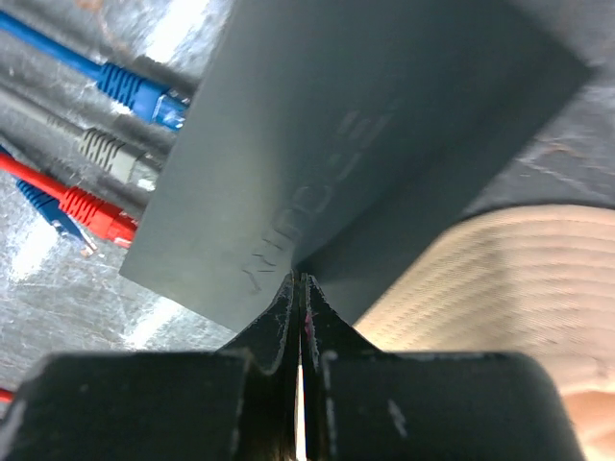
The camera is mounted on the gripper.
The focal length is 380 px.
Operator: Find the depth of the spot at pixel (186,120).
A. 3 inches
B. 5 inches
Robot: B
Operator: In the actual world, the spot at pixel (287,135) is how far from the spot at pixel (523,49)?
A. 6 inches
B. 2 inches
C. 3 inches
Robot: C
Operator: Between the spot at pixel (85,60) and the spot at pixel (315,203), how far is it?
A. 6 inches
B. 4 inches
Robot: B
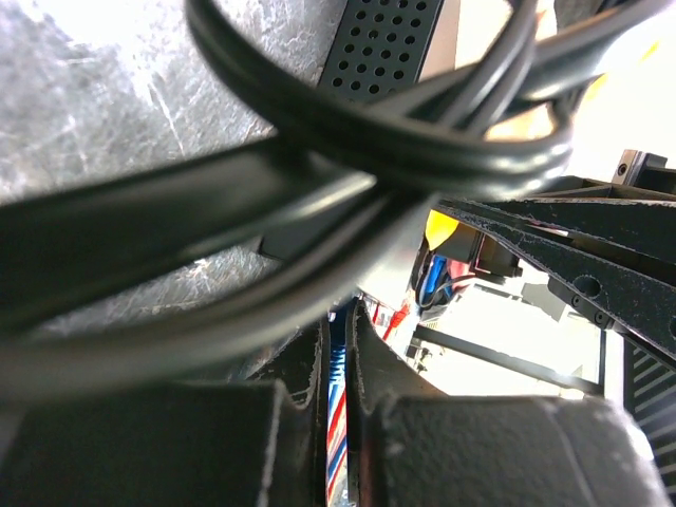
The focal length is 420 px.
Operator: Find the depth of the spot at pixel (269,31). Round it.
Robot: 3 inches.
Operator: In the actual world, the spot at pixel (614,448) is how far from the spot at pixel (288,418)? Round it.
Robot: 1 inch.
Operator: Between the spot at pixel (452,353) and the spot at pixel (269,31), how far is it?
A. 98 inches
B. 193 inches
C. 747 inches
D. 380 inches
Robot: B
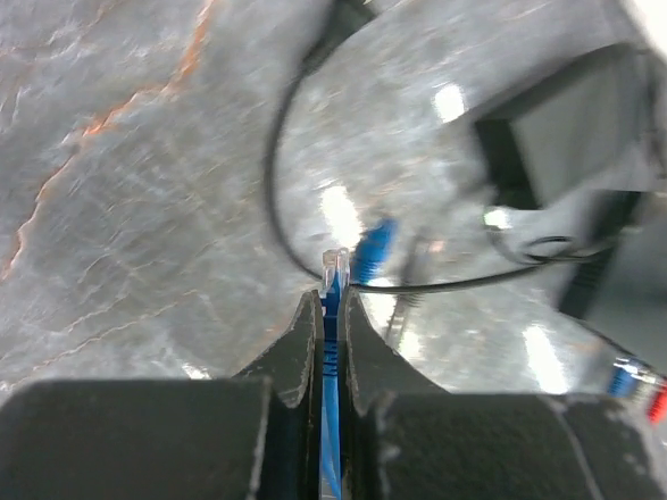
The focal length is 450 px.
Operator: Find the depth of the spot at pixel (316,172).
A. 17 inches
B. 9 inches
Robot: B
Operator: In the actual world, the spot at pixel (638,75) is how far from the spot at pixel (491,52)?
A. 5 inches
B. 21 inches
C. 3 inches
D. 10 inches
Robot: A
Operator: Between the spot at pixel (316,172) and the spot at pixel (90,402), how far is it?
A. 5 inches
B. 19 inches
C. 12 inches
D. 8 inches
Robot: D
